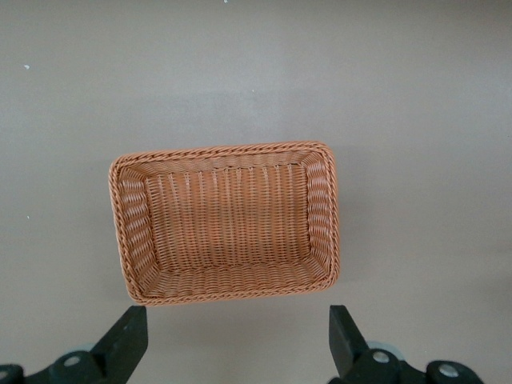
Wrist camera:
(1) Which direction, left or right, aligns the end effector with the brown basket near (129, 241)? Reply in plain English.
Solution: left
(2) How far should I advance the hand so its fingertips are level with the brown basket near (129, 241)? No need to be exact. Reply in plain English.
Solution: The brown basket near (129, 241) is 12in ahead.
